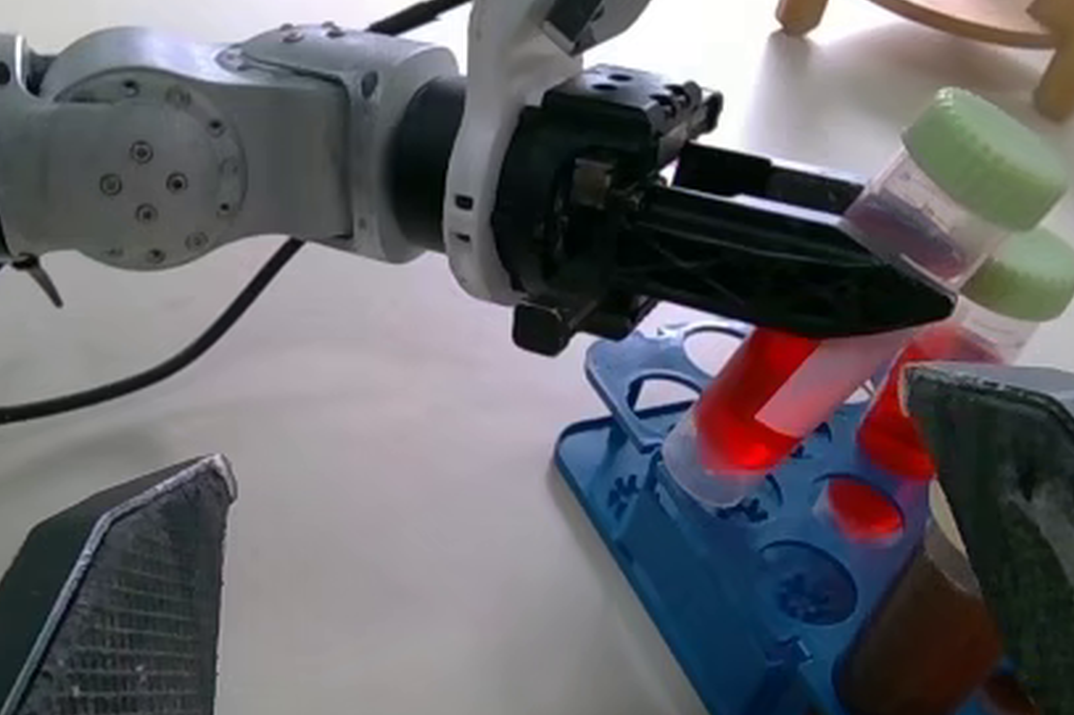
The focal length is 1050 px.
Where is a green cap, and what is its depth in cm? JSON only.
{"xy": [985, 159], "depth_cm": 21.0}
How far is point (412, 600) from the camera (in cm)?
29.4
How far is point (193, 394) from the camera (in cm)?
33.0
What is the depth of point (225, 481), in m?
0.104
